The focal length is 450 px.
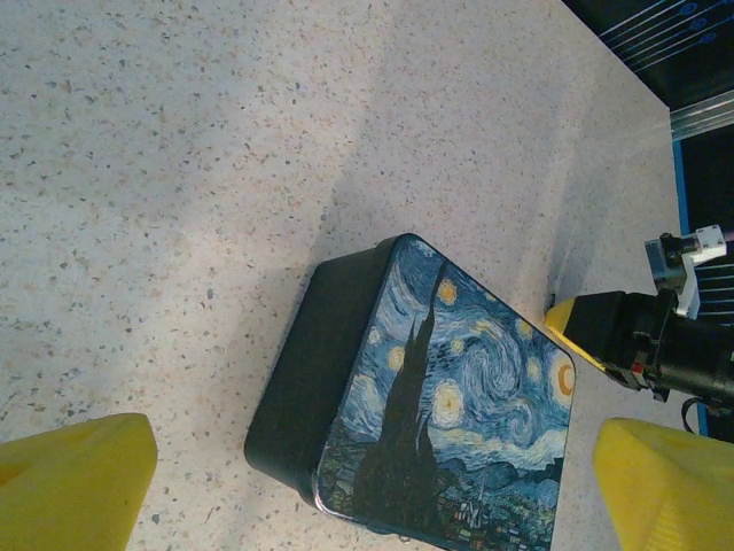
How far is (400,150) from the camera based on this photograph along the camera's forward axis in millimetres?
327

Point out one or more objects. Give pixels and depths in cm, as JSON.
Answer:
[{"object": "case", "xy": [447, 425], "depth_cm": 21.6}]

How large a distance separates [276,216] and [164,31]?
0.11 metres

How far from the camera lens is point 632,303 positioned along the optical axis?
1.151ft

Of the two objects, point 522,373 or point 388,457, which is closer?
point 388,457

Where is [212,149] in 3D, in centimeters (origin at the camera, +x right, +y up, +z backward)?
(-8.3, 6.7, -23.9)

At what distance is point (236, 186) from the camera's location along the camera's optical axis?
0.804 feet

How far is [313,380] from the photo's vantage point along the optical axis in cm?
20.5

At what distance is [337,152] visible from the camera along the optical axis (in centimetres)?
29.1

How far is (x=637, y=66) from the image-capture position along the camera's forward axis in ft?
2.15

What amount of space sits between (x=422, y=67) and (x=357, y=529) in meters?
0.33

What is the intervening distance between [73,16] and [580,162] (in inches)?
19.06

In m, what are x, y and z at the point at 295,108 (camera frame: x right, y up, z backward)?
(-0.044, 0.103, -0.275)

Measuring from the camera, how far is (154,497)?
201mm

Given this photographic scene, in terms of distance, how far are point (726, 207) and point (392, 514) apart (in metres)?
0.79

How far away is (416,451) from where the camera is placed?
20.2 centimetres

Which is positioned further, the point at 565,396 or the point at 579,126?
the point at 579,126

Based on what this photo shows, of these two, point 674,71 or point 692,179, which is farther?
point 692,179
